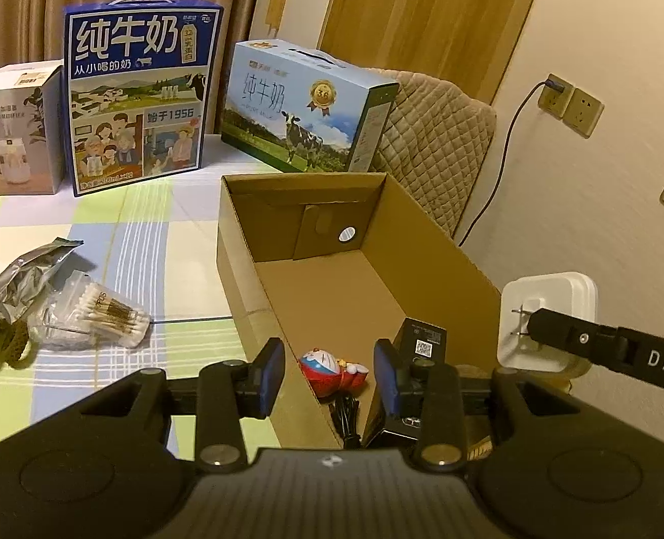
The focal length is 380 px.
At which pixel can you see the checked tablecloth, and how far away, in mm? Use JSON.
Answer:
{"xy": [149, 223], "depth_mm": 482}

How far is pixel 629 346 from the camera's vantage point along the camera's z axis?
12.6 cm

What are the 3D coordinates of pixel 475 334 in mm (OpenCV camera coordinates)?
(150, 69, 372)

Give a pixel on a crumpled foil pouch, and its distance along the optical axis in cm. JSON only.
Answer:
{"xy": [17, 289], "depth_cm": 30.4}

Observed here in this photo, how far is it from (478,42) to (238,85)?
0.577 meters

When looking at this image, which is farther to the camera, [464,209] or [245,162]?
[464,209]

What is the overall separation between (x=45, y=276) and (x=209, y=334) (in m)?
0.204

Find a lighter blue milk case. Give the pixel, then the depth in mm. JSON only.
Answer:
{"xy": [306, 107], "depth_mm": 572}

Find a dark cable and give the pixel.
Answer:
[347, 420]

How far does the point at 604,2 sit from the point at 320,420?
948mm

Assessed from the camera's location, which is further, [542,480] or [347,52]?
[347,52]

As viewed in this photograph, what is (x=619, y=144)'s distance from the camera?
577 mm

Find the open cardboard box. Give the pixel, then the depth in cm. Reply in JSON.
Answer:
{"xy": [443, 258], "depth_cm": 40.4}

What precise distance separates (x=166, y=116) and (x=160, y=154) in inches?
2.56

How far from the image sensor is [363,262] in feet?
1.754

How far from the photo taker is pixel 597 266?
663mm

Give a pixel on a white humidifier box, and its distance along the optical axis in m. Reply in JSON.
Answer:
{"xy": [20, 132], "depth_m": 0.373}

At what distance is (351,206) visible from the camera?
481 mm

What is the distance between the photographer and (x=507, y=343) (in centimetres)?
21.4

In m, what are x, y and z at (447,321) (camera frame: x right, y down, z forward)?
(0.130, 0.059, 0.409)

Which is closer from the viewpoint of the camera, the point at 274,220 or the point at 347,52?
the point at 274,220

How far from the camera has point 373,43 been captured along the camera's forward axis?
0.679 meters

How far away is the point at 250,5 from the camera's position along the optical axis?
1161mm
